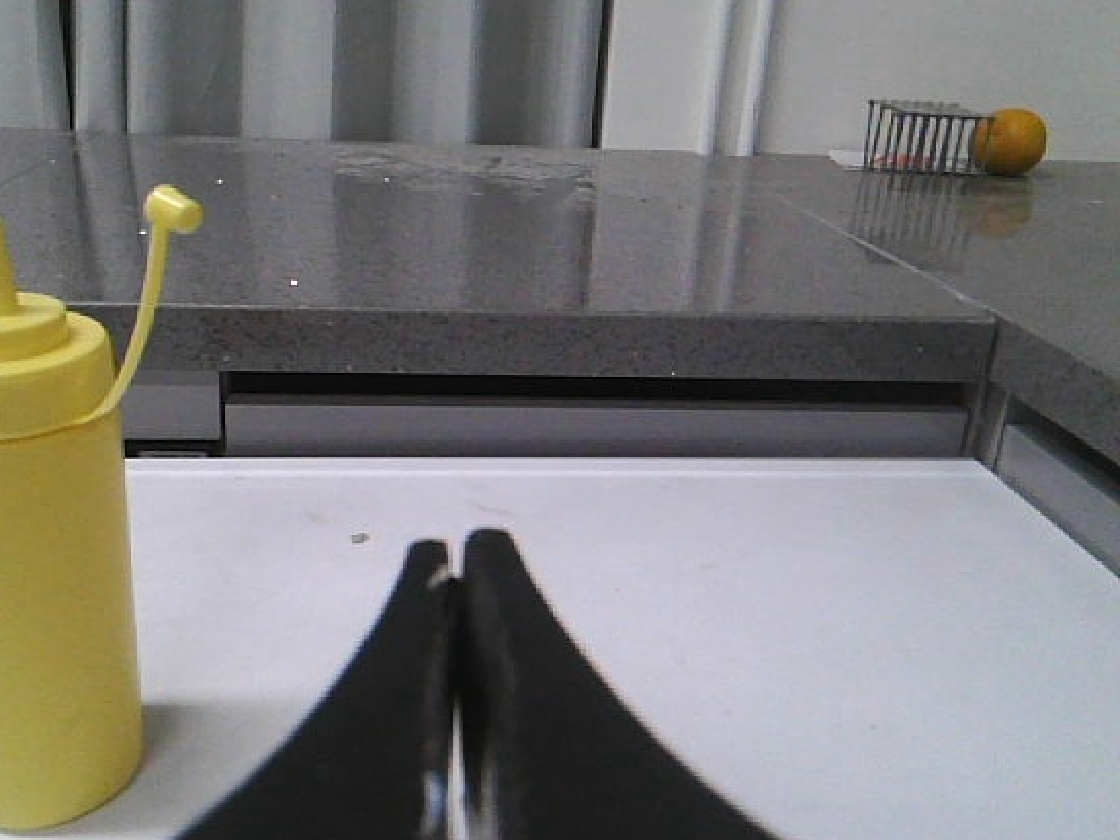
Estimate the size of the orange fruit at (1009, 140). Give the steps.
True size ≈ 6.7 cm
Endpoints: (1009, 109), (1009, 175)
Size in the image = 175 - 109 = 66 px
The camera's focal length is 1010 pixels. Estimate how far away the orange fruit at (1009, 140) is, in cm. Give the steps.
Depth = focal length * true size / size in the image = 1010 * 6.7 / 66 = 102.5 cm
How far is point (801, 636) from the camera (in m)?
0.453
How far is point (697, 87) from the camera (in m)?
1.156
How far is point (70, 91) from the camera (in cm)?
111.9
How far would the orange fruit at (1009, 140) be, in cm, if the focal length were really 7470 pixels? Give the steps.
Depth = focal length * true size / size in the image = 7470 * 6.7 / 66 = 758.3 cm
